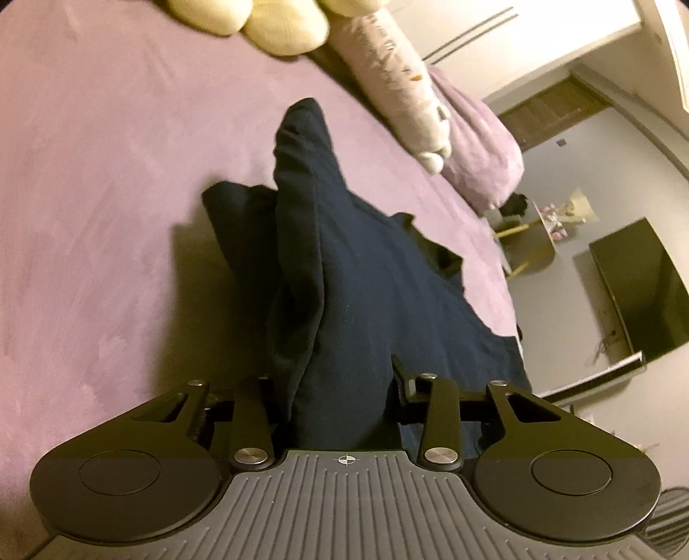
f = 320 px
Say how far the point at (x=528, y=281) is from the point at (x=572, y=109). Answer in a sentence. The 3D distance between the point at (x=528, y=281) and the point at (x=572, y=109) comes to 220 centimeters.
distance from camera to the point at (x=289, y=390)? Answer in a sentence. Along the camera's viewing axis, the point at (x=289, y=390) is 10 centimeters out.
Compute the depth of the point at (x=572, y=109) in camera coordinates. Answer in a sentence. The camera is separated from the point at (x=572, y=109) by 247 centimeters.
Which of the point at (x=439, y=50) or the point at (x=547, y=270) is the shorter distance from the camera? Answer in a sentence. From the camera's viewpoint, the closer of the point at (x=439, y=50) and the point at (x=547, y=270) is the point at (x=439, y=50).
From where this photo was taken, how far away is the point at (x=528, y=281)? Answer in a sentence. From the viewpoint of this photo, the point at (x=528, y=281) is 219 centimeters away.
Kindly provide the distance between the point at (x=259, y=144) and the point at (x=547, y=270). Answer in a sentence. The point at (x=547, y=270) lies at a distance from the point at (x=259, y=144) of about 242 centimeters.
Tell me how far into the scene the point at (x=259, y=144) sits, measured from the camera. Answer in a sentence. Measured from the camera, the point at (x=259, y=144) is 31 centimeters away.
At what distance from the camera does the point at (x=441, y=275) appear? Answer in a sentence. Judging by eye, the point at (x=441, y=275) is 42 centimeters from the camera.
